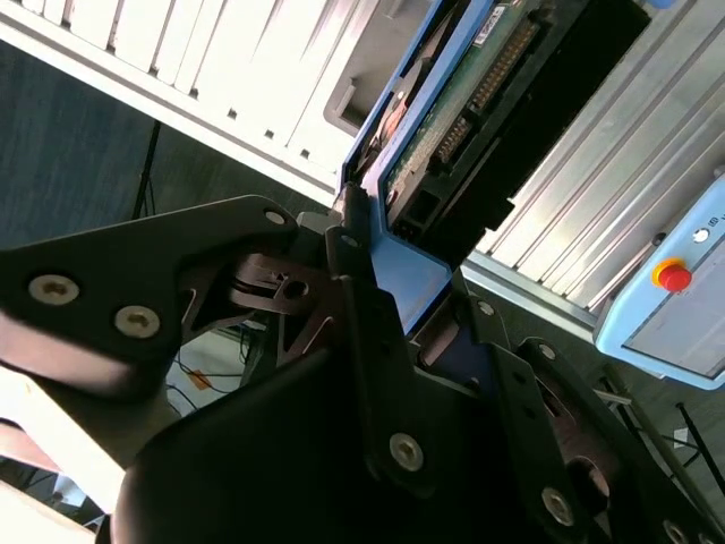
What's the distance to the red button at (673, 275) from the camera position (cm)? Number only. 47.1
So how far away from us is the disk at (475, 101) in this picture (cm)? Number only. 11.6
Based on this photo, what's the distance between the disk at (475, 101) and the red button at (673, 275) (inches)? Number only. 18.5
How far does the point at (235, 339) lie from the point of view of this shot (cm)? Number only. 139.7
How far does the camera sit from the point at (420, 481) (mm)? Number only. 63
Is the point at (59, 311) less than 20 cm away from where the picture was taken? Yes.
